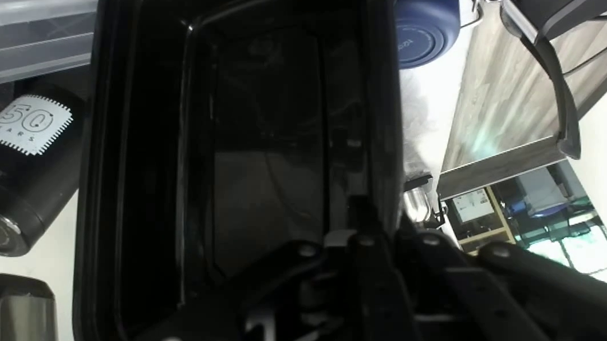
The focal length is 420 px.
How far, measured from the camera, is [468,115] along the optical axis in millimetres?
4163

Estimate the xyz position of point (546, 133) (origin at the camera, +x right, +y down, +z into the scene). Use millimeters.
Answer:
(3045, -471, 5303)

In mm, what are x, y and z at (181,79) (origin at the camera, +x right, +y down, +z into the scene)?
(-68, -51, 235)

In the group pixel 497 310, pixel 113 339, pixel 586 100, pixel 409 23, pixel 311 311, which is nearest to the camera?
pixel 497 310

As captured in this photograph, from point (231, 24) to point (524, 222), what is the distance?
6034mm

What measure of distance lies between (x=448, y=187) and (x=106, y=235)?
6388 mm

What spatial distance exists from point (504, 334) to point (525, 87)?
432.0 cm

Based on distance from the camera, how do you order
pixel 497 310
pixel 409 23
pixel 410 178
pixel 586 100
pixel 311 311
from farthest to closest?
1. pixel 586 100
2. pixel 410 178
3. pixel 409 23
4. pixel 311 311
5. pixel 497 310

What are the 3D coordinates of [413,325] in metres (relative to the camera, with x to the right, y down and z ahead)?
(0.022, 0.031, 0.083)

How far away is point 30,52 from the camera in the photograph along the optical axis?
311 millimetres

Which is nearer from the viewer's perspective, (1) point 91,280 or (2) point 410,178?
(1) point 91,280

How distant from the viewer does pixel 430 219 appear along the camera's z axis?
1.709 m

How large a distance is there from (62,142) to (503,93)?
4099mm

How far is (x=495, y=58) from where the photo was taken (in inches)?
123.18

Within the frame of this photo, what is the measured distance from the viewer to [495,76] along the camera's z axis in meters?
3.436

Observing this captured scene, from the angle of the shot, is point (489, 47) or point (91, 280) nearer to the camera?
point (91, 280)

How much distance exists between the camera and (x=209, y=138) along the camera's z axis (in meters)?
0.231

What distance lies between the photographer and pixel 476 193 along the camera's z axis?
609.2 centimetres

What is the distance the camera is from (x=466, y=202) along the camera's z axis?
6199 millimetres

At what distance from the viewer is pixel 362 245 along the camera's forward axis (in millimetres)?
124

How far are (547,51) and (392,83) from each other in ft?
4.608

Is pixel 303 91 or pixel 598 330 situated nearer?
pixel 598 330
